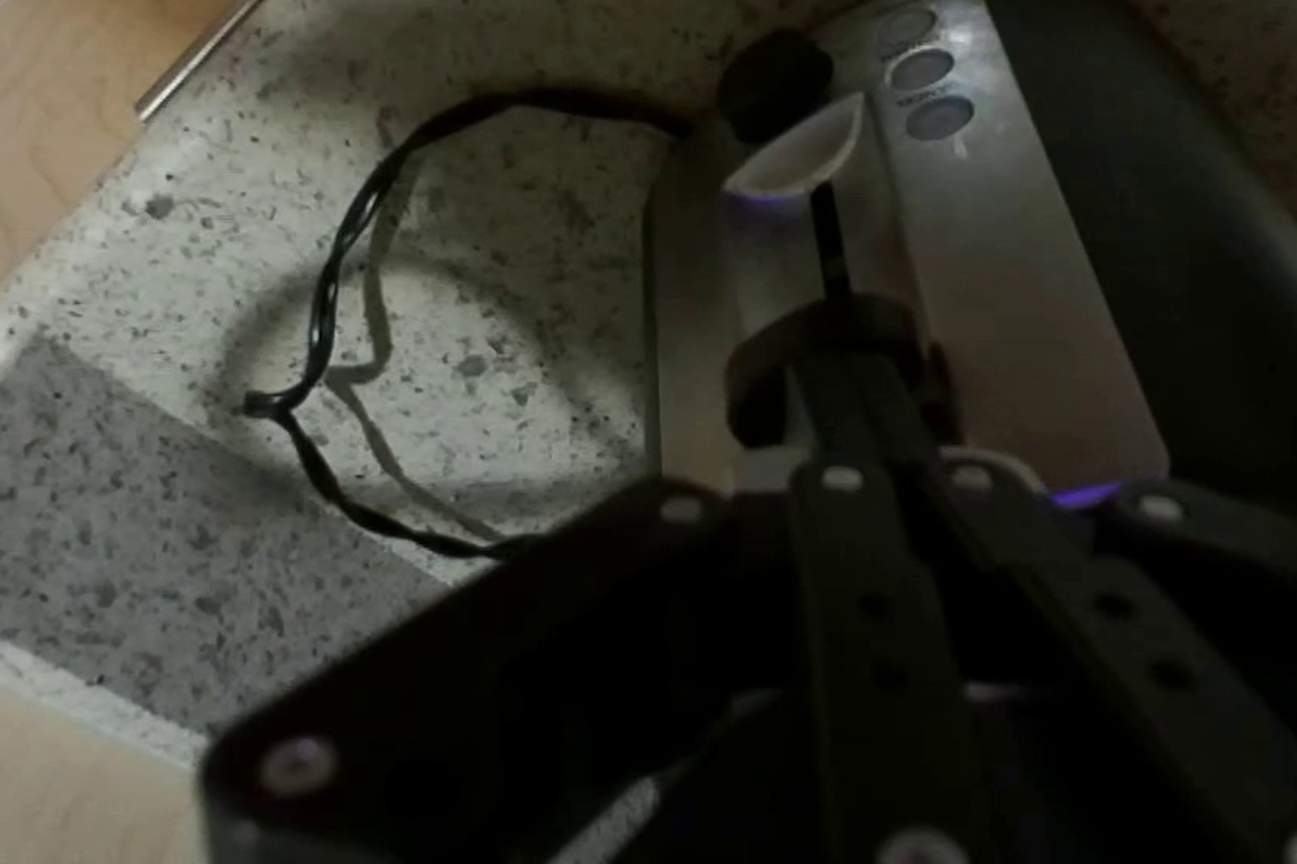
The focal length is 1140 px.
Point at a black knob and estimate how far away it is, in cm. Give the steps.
Pixel: (777, 78)
Edge pixels: (724, 117), (823, 50)
Apparent size = √((823 - 724)² + (117 - 50)²) = 120 px
Physical size ≈ 2.8 cm
Depth = focal length × physical size / apparent size = 1140 × 2.8 / 120 = 26.6 cm
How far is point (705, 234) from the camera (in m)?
0.274
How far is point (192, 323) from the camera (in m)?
0.381
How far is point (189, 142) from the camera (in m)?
0.338
